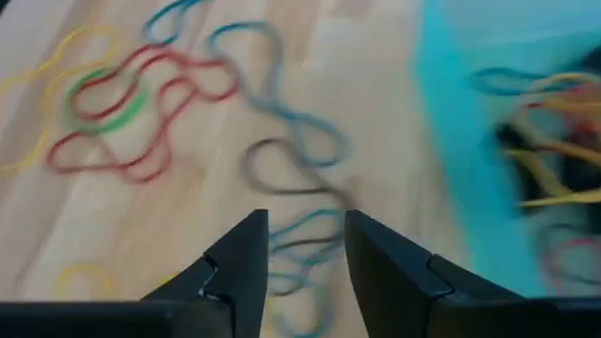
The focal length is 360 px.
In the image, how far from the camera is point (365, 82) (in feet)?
0.828

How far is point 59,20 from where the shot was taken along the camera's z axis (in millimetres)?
289

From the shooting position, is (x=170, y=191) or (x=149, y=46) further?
(x=149, y=46)

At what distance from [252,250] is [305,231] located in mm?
141

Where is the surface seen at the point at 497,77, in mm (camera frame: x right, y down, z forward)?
(133, -62, 249)

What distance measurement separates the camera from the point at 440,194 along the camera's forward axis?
0.221m

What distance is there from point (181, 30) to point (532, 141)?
25.8cm

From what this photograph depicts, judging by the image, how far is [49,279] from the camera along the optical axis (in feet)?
0.692

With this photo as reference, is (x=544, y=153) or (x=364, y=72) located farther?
(x=364, y=72)

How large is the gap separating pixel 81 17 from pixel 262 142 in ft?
0.659

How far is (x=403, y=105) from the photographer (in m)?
0.244

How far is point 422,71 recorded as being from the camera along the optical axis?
25.3cm

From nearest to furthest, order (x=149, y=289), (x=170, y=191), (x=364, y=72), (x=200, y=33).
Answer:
(x=149, y=289)
(x=170, y=191)
(x=364, y=72)
(x=200, y=33)

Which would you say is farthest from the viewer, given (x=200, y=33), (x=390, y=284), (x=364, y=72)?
(x=200, y=33)

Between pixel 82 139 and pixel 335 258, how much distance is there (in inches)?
7.62

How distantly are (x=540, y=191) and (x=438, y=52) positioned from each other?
11.4 cm

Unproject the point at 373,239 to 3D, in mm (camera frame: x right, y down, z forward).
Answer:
(17, 17, 86)

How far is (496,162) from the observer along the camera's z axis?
8.90 inches

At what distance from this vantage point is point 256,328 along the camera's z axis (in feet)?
0.271

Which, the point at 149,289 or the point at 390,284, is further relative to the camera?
the point at 149,289

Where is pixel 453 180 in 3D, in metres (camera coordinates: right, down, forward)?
(0.093, 0.007, 0.224)

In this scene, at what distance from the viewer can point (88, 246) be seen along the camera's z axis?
0.218m

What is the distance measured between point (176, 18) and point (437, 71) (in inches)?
8.09
